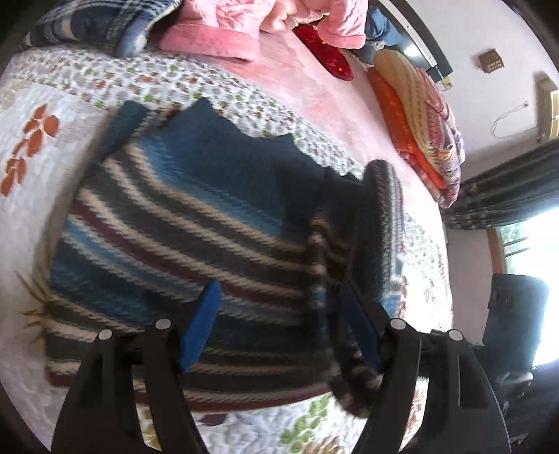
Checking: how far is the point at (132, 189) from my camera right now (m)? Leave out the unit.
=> 0.125
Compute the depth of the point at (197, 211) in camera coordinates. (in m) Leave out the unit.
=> 0.159
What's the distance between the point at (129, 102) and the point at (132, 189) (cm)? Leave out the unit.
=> 9.9
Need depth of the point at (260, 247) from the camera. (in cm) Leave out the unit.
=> 18.3
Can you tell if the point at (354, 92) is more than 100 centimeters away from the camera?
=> Nope
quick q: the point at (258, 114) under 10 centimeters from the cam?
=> Nope
